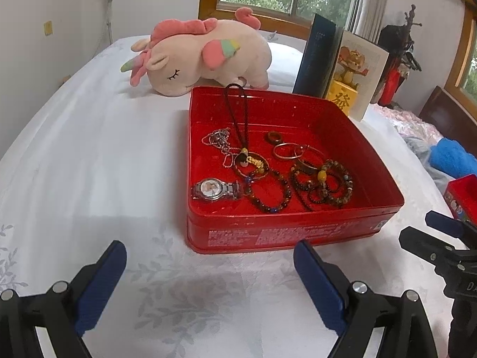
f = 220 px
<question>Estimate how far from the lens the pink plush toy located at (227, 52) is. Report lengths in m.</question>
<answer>0.33 m</answer>
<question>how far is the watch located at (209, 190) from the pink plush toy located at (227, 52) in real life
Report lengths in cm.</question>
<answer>26 cm</answer>
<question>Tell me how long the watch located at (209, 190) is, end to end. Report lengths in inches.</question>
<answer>2 in</answer>
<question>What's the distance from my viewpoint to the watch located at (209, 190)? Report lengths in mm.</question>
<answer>239 mm</answer>
